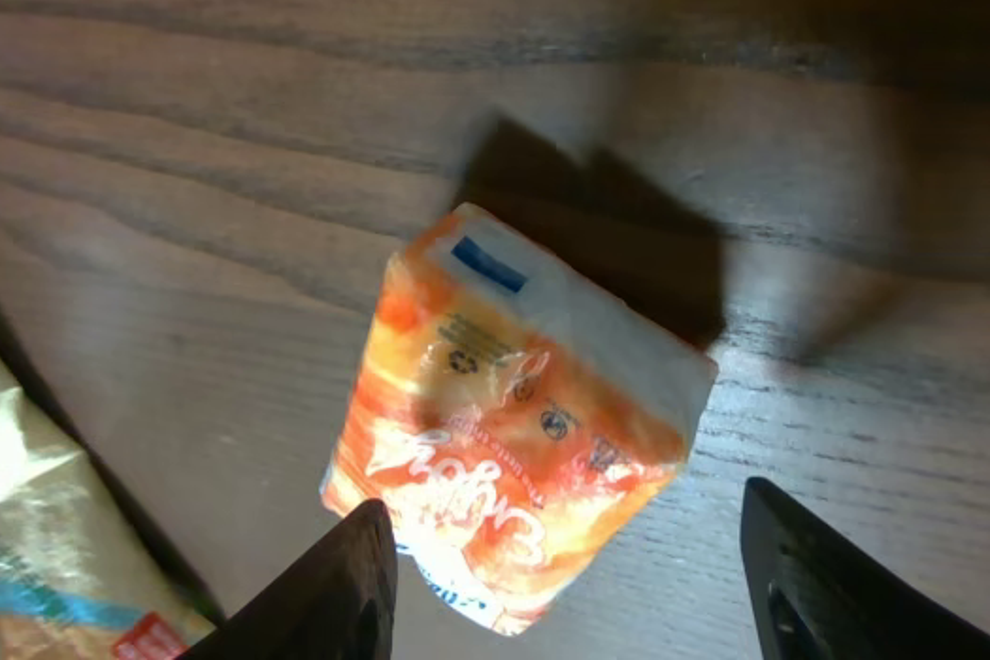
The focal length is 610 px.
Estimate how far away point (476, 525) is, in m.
0.101
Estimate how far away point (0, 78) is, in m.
0.130
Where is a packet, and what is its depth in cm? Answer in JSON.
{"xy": [528, 398], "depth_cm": 9.0}
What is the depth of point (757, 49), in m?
0.080
